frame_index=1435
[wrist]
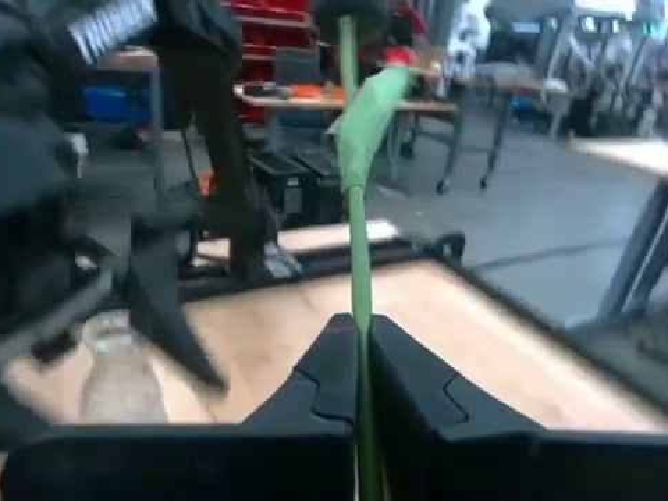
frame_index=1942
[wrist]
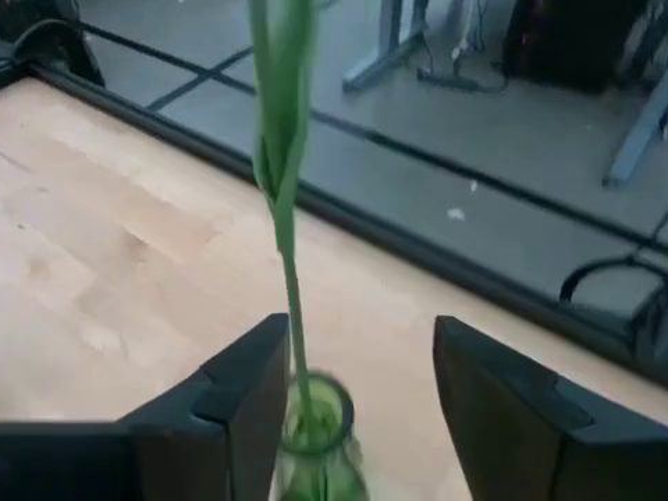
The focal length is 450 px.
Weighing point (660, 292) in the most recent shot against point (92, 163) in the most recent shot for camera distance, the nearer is point (660, 292) in the most recent shot.
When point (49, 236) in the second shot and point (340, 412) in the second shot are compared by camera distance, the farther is point (49, 236) in the second shot.
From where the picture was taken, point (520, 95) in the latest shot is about 2.1 m away.
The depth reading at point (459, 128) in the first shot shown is 3.8 m.
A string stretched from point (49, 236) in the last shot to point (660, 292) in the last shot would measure 0.5 m.
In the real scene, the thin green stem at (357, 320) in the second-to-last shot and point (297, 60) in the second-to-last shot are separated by 4.4 m, point to point.
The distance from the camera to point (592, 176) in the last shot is 1.7 m.
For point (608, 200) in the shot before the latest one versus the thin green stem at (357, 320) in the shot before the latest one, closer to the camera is the thin green stem at (357, 320) in the shot before the latest one.
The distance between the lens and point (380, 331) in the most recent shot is 0.3 m.
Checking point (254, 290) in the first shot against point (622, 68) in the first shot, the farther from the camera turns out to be point (622, 68) in the first shot.
